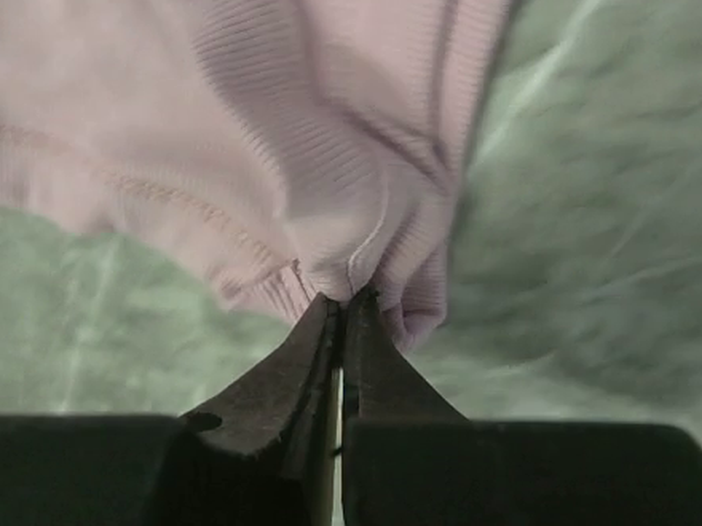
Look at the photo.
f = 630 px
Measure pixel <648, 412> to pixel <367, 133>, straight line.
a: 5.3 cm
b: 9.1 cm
b
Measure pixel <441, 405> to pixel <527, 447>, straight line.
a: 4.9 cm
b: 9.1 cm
a
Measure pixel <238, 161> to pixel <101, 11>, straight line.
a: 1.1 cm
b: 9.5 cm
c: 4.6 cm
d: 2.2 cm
c
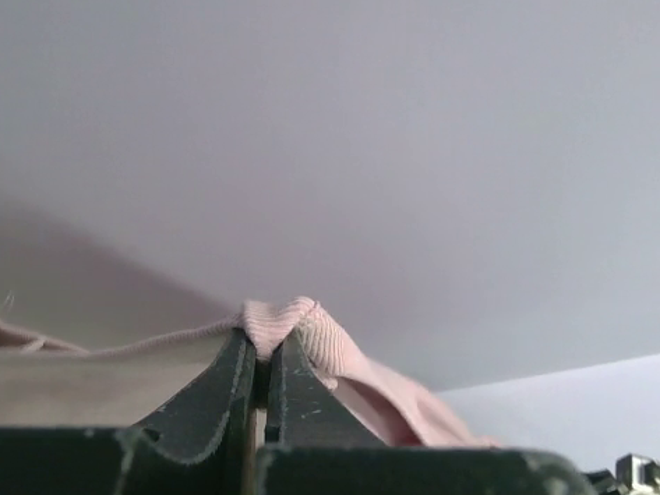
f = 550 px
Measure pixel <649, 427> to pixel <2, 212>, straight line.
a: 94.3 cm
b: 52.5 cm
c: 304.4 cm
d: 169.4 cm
a
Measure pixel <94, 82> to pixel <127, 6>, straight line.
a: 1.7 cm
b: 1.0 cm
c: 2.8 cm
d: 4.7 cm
d
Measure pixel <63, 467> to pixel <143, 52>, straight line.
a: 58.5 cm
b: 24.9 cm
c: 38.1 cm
b
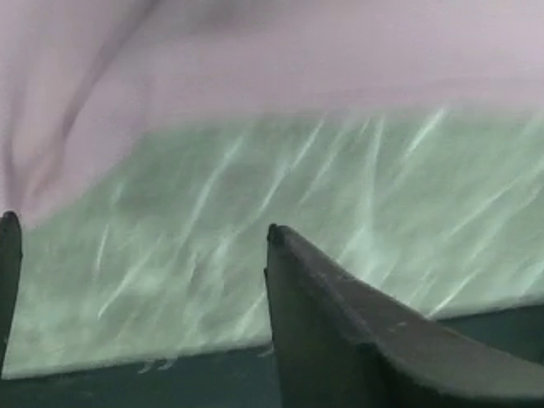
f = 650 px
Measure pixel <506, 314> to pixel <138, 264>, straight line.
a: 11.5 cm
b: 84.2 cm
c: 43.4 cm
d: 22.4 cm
d
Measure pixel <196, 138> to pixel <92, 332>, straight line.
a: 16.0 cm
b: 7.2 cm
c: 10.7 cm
c
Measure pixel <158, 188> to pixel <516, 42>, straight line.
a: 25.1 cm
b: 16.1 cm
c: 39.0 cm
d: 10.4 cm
b
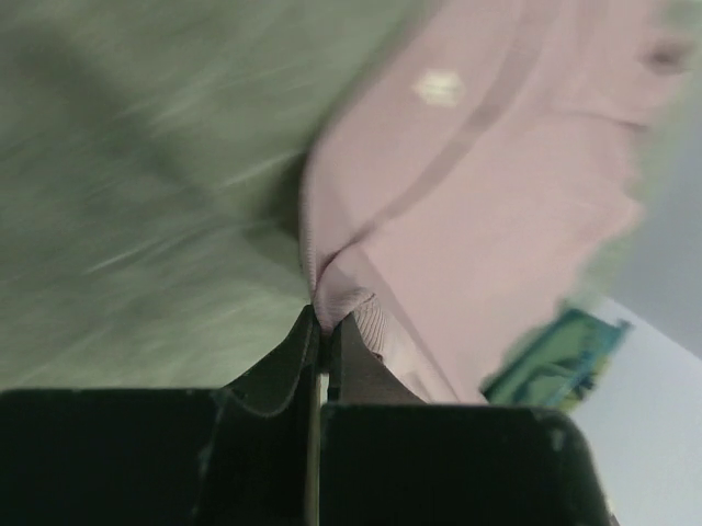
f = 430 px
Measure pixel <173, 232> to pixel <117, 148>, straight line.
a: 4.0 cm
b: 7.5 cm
a
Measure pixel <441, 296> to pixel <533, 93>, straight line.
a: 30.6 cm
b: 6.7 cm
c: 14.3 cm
c
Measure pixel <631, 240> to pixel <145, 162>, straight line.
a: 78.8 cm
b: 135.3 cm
a
